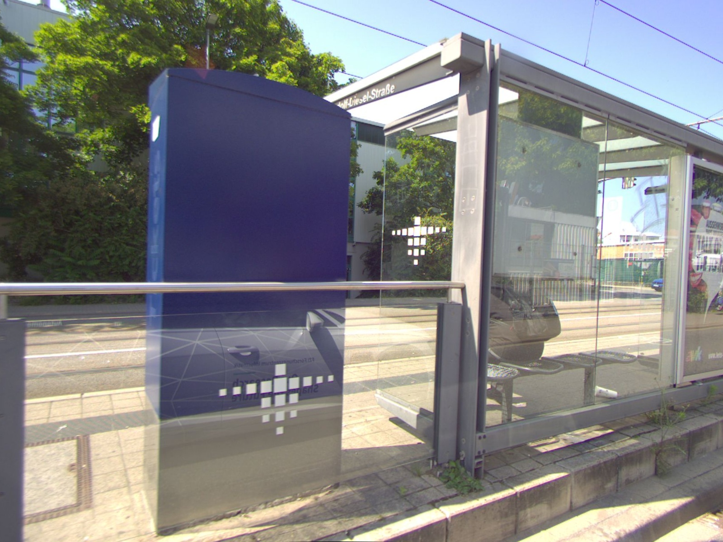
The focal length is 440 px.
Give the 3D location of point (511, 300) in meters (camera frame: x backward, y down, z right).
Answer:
(-3.29, 0.21, 1.09)

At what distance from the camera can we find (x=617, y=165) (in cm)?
566

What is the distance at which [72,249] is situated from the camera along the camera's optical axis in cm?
1321

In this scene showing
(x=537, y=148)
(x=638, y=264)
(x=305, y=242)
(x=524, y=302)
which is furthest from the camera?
(x=638, y=264)

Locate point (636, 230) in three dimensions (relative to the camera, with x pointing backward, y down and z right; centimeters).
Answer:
(-340, -29, 204)

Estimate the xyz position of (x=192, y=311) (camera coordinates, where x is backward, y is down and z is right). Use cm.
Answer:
(-187, 17, -72)

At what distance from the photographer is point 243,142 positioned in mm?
1975

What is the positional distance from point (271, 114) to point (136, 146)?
2.11ft

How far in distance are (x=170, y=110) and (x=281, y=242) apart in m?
0.71

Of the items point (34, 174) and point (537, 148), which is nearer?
point (537, 148)

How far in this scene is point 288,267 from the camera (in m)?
2.14

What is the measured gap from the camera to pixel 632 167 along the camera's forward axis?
5545 millimetres

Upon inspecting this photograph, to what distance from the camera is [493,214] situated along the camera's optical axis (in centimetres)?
259

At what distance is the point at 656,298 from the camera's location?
155 inches

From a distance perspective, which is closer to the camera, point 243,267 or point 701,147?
point 243,267

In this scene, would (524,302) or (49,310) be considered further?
(49,310)

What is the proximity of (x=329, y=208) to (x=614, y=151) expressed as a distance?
3845 mm

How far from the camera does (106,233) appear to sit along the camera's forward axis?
1374cm

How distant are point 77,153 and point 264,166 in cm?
1765

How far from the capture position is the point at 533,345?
11.0ft

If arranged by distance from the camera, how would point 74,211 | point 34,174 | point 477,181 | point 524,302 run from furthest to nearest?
1. point 74,211
2. point 34,174
3. point 524,302
4. point 477,181

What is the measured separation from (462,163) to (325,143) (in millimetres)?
779

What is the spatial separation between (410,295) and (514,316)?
1631 centimetres
